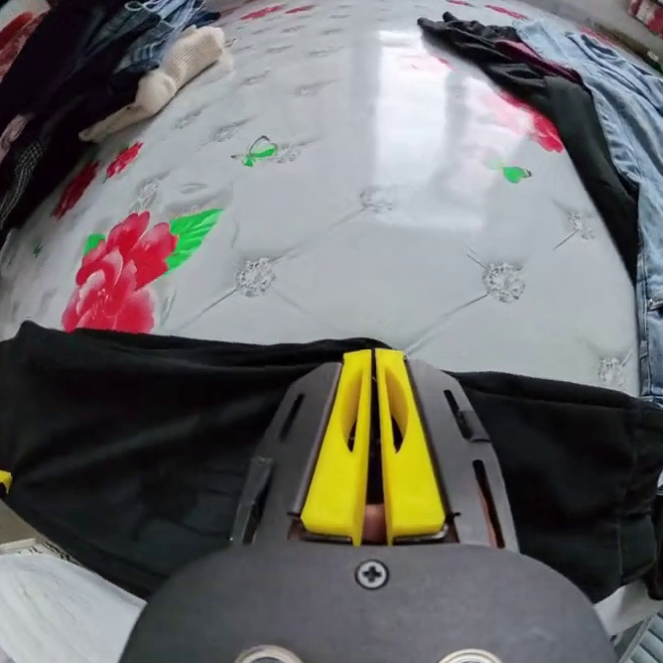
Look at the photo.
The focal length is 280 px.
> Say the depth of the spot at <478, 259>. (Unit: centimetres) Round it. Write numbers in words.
nineteen centimetres
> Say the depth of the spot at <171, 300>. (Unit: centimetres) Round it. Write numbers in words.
twenty-three centimetres
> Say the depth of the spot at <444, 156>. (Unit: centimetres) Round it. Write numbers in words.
twenty-two centimetres
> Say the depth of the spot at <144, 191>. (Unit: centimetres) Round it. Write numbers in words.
twenty-nine centimetres
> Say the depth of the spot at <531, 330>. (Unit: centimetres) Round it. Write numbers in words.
seventeen centimetres
